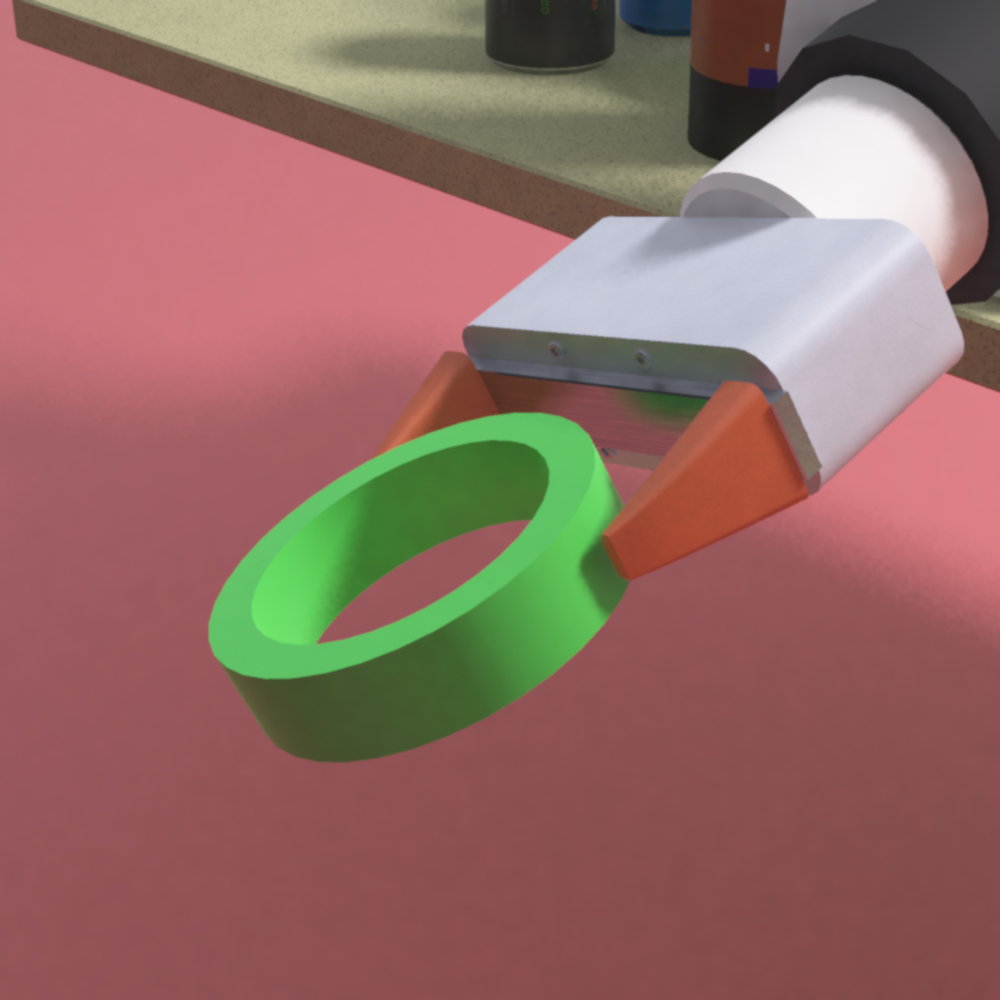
From the camera, how far is the point at 736,79 in cm? Format: JSON -> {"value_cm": 96.6}
What's the distance from my viewpoint to the point at 532,266 in cm? Format: JSON -> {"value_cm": 266.3}
whats closer to the camera the point at 785,392 or the point at 93,575
Format: JSON -> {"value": "point at 785,392"}
What's the depth of the point at 887,357 in this frame in cm? Format: JSON -> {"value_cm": 45.5}
